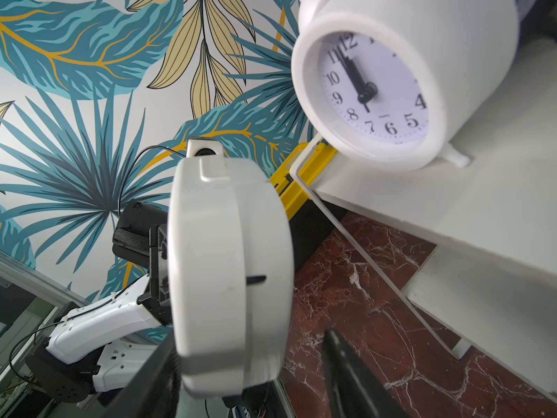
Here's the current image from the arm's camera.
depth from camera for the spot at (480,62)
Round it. Approximately 9 centimetres.
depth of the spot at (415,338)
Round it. It's about 40 centimetres away.
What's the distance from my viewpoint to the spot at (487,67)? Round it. The camera is 10 centimetres from the spot at (487,67).
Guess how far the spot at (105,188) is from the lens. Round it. Around 55 centimetres.
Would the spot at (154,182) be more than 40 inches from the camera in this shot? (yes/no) No
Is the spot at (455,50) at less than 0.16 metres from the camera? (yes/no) Yes
